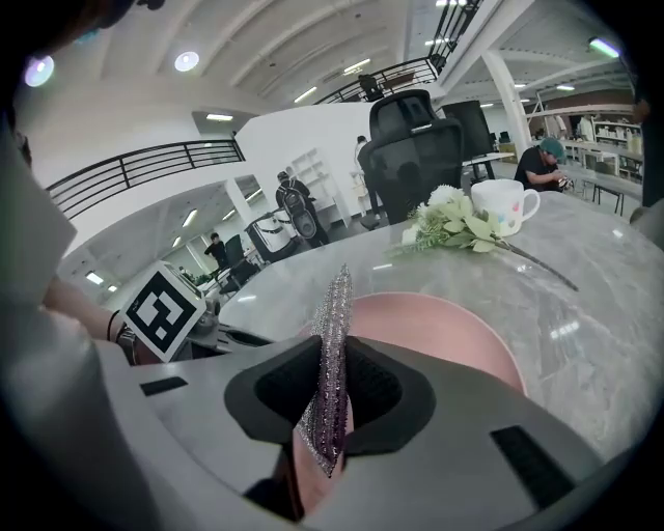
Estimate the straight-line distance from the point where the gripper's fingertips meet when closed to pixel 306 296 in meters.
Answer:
0.252

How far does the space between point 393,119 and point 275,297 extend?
2.500ft

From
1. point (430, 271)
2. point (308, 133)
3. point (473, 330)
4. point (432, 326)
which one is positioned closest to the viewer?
point (473, 330)

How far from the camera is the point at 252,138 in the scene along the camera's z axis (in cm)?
296.0

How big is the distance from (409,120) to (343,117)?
3.036 meters

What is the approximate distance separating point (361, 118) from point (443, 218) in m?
3.456

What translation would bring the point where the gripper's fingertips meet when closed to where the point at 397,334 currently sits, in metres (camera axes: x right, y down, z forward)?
(0.082, 0.036, 0.061)

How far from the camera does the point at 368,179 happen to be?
610 mm

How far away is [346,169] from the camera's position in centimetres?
299.0

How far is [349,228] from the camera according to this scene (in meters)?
3.216

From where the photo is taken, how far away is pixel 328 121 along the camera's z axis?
256.4 cm

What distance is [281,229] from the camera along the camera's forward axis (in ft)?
11.272

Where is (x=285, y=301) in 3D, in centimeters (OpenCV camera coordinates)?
(-11.8, 10.4, 36.9)

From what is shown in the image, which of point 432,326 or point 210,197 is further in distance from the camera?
point 210,197

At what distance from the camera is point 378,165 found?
1.859 feet

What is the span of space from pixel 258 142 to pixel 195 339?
4339mm

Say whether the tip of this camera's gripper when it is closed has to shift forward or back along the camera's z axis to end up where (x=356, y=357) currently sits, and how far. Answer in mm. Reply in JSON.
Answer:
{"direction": "back", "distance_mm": 22}

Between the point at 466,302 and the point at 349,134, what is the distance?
3529mm

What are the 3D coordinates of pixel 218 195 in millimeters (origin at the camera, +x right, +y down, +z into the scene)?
(-3028, -1664, 3425)

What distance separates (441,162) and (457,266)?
61.9 centimetres

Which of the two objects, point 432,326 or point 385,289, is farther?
point 385,289

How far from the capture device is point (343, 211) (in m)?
3.379

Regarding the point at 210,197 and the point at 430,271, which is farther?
the point at 210,197

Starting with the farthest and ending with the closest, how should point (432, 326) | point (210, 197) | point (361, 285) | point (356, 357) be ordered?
point (210, 197), point (361, 285), point (432, 326), point (356, 357)

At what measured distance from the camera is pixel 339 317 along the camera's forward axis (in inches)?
4.31

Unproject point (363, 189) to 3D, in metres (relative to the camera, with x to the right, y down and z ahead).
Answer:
(0.621, -1.460, 3.112)

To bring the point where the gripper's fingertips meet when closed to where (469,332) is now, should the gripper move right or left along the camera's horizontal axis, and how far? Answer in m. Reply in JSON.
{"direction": "right", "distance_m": 0.133}
